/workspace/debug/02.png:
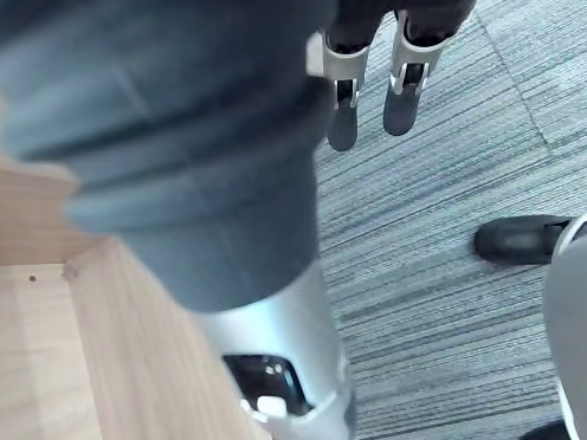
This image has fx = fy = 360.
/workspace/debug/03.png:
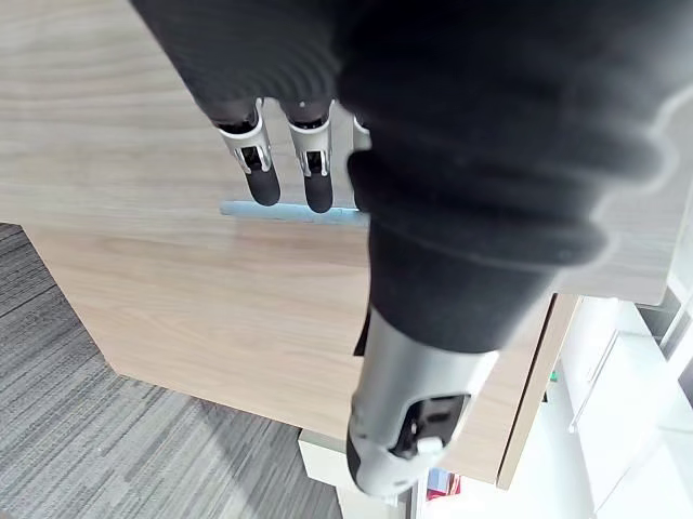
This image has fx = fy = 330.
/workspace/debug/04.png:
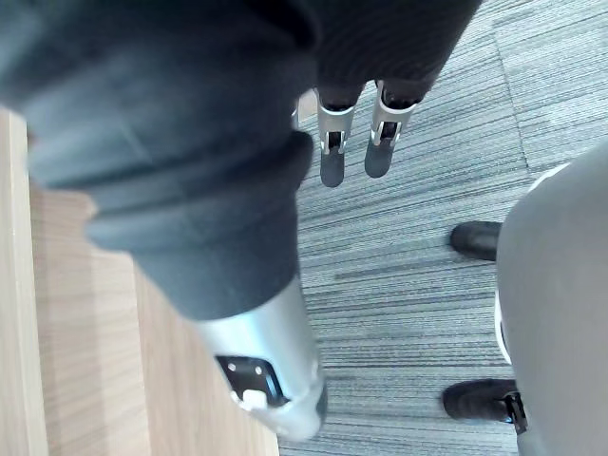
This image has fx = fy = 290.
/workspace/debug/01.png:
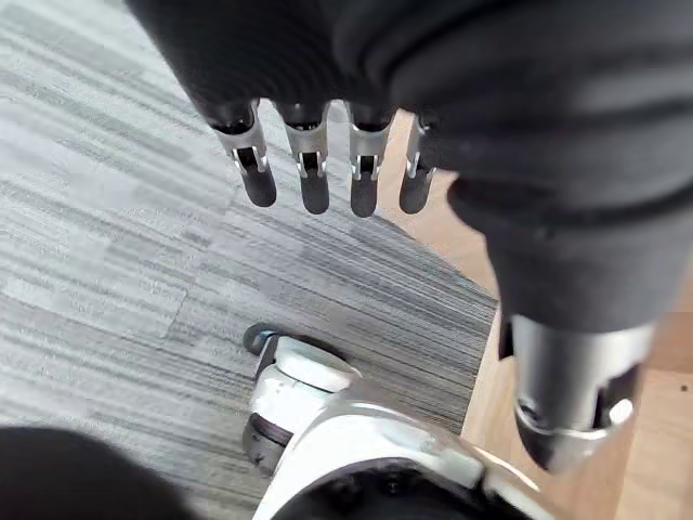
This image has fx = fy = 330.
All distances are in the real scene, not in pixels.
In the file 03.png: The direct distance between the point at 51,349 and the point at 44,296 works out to 10.8 centimetres.
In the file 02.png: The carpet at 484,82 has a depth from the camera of 54.8 centimetres.
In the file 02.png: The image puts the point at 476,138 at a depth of 54.7 centimetres.
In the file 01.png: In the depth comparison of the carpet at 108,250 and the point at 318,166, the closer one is the point at 318,166.
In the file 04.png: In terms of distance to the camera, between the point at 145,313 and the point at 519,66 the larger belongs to the point at 145,313.
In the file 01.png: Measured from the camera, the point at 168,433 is 52.8 centimetres away.
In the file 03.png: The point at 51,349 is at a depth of 64.6 centimetres.
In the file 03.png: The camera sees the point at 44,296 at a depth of 62.5 centimetres.
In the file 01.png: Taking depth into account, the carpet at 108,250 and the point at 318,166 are 53.4 centimetres apart.
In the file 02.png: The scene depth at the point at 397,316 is 57.5 centimetres.
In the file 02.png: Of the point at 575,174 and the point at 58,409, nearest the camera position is the point at 575,174.
